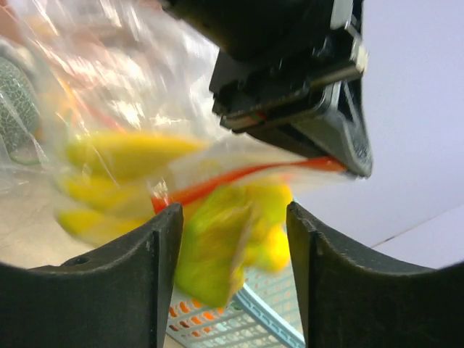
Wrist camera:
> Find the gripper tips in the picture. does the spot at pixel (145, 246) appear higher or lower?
Lower
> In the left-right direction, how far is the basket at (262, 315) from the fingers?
Right 1.0 in
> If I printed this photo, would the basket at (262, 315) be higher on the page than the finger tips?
No
